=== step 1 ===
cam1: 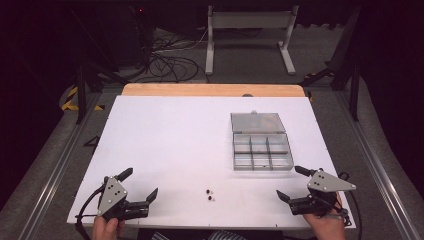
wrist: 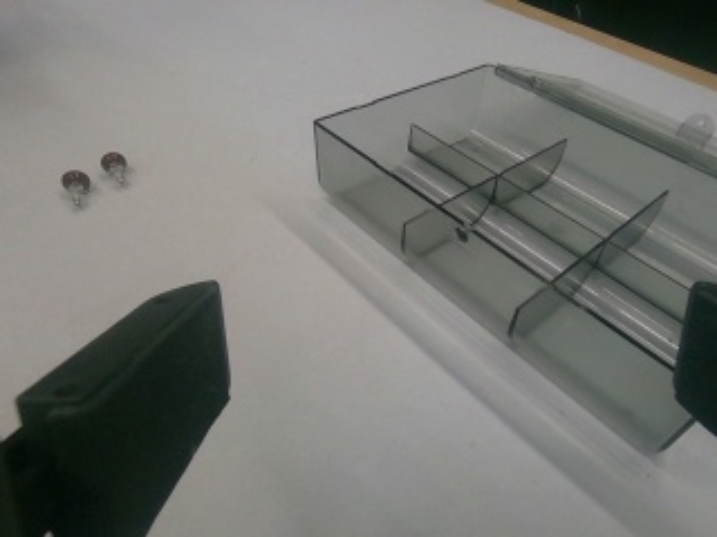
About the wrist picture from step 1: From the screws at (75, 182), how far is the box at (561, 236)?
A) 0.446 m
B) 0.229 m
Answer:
B
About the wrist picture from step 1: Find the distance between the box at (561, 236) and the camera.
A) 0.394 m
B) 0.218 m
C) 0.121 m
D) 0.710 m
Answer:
B
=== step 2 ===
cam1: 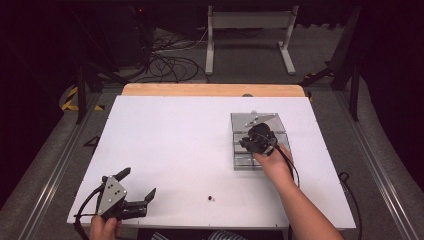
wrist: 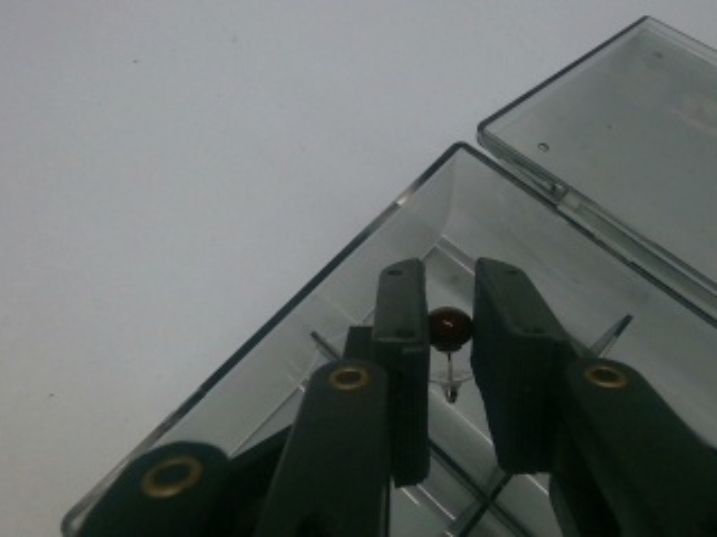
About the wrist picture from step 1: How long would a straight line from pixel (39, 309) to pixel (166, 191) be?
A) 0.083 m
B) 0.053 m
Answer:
A
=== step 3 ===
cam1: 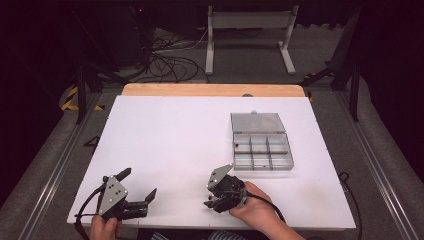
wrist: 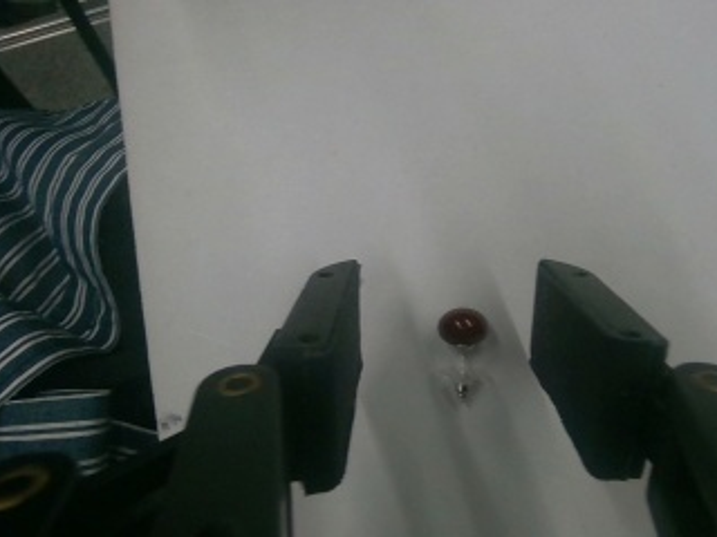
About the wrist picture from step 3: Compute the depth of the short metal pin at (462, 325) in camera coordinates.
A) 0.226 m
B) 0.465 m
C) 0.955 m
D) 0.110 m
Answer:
D
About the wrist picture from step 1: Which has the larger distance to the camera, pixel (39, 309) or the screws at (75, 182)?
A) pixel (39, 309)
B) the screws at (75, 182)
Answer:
B
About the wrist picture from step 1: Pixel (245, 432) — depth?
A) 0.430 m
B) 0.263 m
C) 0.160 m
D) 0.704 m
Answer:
C
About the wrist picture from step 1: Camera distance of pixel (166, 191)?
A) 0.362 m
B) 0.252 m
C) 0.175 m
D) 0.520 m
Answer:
B
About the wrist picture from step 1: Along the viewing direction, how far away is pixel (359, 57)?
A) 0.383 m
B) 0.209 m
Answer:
A
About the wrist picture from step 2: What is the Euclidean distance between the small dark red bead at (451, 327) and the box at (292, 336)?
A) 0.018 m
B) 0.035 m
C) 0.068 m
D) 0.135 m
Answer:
C
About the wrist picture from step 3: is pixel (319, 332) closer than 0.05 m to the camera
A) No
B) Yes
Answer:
A
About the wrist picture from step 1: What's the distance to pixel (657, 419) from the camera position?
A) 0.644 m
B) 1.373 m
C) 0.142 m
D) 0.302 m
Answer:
C
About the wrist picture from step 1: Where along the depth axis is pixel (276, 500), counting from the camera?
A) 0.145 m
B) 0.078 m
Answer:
A
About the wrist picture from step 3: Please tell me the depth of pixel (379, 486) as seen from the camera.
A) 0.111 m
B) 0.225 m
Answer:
A
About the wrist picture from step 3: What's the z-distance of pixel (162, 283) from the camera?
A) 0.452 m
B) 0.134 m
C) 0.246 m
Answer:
B
